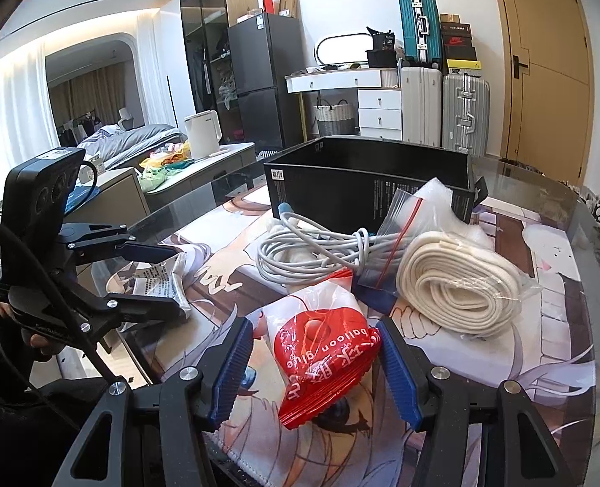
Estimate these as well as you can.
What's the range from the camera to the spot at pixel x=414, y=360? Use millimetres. 78 mm
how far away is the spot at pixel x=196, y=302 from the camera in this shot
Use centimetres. 19.2 cm
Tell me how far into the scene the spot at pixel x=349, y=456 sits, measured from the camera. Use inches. 3.5 in
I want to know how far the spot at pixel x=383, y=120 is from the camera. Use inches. 68.9 in
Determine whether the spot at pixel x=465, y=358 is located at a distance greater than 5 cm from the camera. yes
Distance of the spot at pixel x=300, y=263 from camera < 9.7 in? yes
